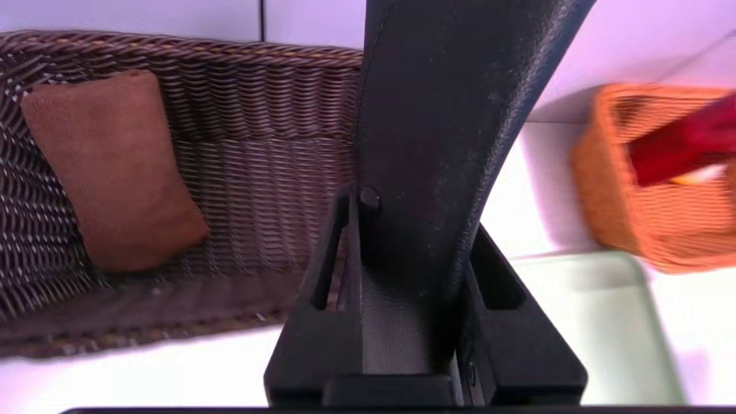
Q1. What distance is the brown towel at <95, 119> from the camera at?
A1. 228mm.

